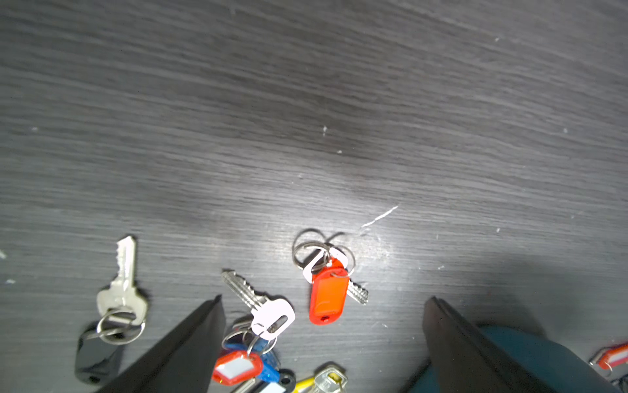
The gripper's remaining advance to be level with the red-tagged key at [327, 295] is 28 millimeters.
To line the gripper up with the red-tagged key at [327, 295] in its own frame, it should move 6 millimeters right and 24 millimeters down.
